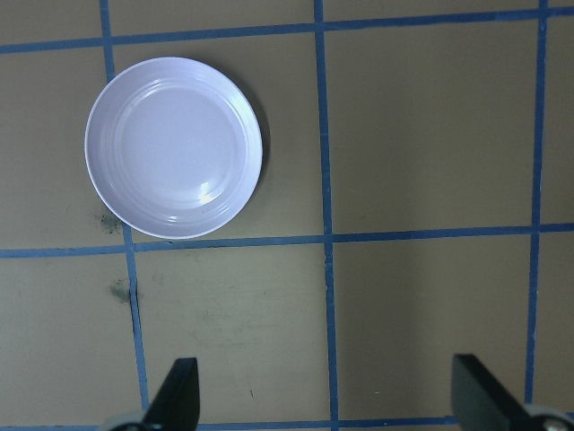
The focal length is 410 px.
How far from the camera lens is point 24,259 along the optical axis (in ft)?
1.68

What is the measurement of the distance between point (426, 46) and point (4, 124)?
1.629ft

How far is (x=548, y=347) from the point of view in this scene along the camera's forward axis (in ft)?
1.64

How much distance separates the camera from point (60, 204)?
49.9 centimetres

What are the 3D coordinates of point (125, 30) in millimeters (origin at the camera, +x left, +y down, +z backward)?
(189, -207, -469)

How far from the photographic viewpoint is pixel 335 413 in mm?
523

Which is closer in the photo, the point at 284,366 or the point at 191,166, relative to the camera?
the point at 191,166

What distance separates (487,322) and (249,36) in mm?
436

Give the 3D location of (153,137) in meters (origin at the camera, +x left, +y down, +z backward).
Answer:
(0.160, -0.087, -0.479)

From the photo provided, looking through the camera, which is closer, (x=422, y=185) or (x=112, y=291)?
(x=422, y=185)

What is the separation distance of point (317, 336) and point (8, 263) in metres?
0.39

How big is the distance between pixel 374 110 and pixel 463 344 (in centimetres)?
30.1

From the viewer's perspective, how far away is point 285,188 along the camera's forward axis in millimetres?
487

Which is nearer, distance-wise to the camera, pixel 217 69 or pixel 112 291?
pixel 217 69

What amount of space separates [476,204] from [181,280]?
0.36 meters

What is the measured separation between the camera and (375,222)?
19.21 inches

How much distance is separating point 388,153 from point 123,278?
35.3cm

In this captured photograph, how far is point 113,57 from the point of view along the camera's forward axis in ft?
1.55

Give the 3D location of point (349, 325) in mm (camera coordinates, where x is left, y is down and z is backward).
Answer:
(-70, 137, -507)

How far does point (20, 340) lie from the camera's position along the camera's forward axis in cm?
52.6

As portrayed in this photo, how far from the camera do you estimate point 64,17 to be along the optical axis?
0.47 m
